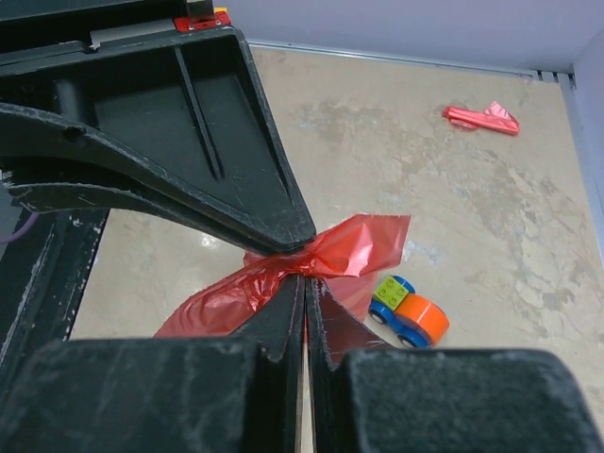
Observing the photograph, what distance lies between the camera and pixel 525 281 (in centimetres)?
50.9

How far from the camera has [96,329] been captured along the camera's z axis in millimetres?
452

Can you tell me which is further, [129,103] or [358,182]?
[358,182]

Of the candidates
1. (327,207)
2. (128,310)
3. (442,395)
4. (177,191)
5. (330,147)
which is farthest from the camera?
(330,147)

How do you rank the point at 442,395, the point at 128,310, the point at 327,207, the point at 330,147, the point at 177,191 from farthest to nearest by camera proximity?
the point at 330,147 > the point at 327,207 > the point at 128,310 > the point at 177,191 > the point at 442,395

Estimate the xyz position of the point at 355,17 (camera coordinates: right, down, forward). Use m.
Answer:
(0.081, -0.378, 0.647)

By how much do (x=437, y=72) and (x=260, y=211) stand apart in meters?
0.649

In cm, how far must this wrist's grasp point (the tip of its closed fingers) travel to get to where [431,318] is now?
32.6

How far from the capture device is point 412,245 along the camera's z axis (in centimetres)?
52.0

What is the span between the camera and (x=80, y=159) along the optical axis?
0.415 feet

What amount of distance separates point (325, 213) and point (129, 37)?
0.414 m

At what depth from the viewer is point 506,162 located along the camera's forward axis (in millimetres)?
584

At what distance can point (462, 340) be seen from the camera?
473mm

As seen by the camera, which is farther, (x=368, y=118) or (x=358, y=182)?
(x=368, y=118)

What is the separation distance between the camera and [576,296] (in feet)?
1.658

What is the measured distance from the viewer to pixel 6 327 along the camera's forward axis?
0.440 m

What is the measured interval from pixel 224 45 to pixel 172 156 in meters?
0.045

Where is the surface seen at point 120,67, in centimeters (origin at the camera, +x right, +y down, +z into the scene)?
(-6.5, -5.6, 12.5)

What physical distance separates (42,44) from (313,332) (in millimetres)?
132

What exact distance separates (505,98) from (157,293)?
0.639 meters

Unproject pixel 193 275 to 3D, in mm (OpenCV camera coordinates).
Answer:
(-151, 56, 486)

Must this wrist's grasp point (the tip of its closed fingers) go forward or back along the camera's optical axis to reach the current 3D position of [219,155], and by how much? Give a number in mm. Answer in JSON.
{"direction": "back", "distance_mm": 21}

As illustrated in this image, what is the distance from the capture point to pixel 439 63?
68.7 cm

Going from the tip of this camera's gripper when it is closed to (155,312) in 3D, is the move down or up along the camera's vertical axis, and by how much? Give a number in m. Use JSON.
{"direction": "down", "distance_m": 0.083}

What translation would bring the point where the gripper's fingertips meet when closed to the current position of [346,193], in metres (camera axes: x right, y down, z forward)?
(0.056, -0.074, 0.397)

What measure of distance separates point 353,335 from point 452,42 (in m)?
0.746

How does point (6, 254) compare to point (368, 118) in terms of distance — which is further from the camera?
point (368, 118)
